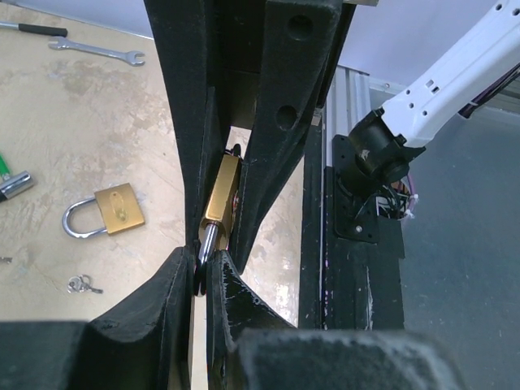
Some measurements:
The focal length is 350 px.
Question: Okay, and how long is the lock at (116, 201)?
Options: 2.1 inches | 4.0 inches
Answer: 4.0 inches

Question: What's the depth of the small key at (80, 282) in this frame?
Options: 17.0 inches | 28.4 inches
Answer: 17.0 inches

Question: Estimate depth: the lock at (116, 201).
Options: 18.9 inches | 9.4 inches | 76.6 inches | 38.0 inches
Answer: 18.9 inches

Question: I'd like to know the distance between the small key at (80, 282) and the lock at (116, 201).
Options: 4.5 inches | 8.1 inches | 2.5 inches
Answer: 4.5 inches

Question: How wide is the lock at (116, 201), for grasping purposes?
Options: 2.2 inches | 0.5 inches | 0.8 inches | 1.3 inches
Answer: 2.2 inches

